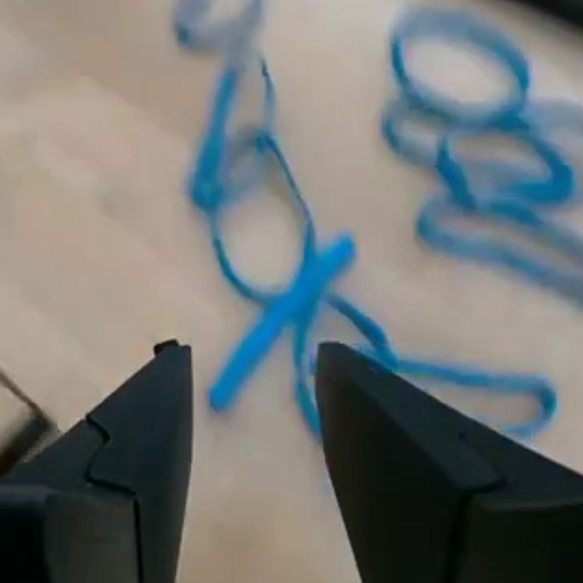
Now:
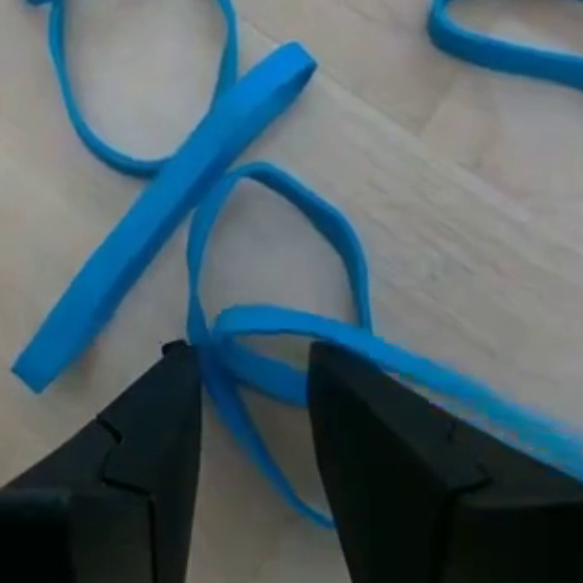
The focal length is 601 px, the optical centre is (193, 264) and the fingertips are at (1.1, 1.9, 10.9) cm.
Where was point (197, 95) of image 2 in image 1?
[293, 261]
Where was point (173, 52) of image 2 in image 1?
[278, 237]
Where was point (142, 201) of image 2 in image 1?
[269, 314]
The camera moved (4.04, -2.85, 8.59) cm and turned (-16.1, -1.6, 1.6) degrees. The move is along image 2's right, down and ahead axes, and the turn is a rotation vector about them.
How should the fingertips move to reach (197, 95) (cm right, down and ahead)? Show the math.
Same point in image 1: (293, 261)
Lens distortion: small
Corrected for the turn = (293, 261) rotated by (16.1, 1.6, -1.6) degrees = (313, 84)
Shift in x = 313 − 197 = 116 px
Pixels from centre = 313 − 193 = 120 px
Depth = (focal length × move right − pixels from centre × move ahead) ÷ shift = (601 × 4.04 − 120 × 8.59) ÷ 116 = (2428.04 − 1030.8) ÷ 116 = 1397.24 ÷ 116 = 12.0 cm
Right of the camera = (x − centre x) × depth ÷ focal length = (197 − 193) × 12.0 ÷ 601 = 0.1 cm
Down from the camera = (y − centre y) × depth ÷ focal length = (95 − 264) × 12.0 ÷ 601 = -3.4 cm
Offset = (right, down, depth) − fingertips = (0.1, -3.4, 12.0) − (1.1, 1.9, 10.9) = (-1.0, -5.3, 1.1) cm
Is that point where the fingertips would close? no
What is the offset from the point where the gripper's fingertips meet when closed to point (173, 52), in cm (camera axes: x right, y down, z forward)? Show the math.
Same point in image 1: (278, 237)
Lens distortion: small
Corrected for the turn = (278, 237) rotated by (16.1, 1.6, -1.6) degrees = (297, 58)
Shift in x = 297 − 173 = 124 px
Pixels from centre = 297 − 193 = 104 px
Depth = (focal length × move right − pixels from centre × move ahead) ÷ shift = (601 × 4.04 − 104 × 8.59) ÷ 124 = (2428.04 − 893.36) ÷ 124 = 1534.68 ÷ 124 = 12.4 cm
Right of the camera = (x − centre x) × depth ÷ focal length = (173 − 193) × 12.4 ÷ 601 = -0.4 cm
Down from the camera = (y − centre y) × depth ÷ focal length = (52 − 264) × 12.4 ÷ 601 = -4.4 cm
Offset = (right, down, depth) − fingertips = (-0.4, -4.4, 12.4) − (1.1, 1.9, 10.9) = (-1.5, -6.3, 1.5) cm
Is that point where the fingertips would close? no
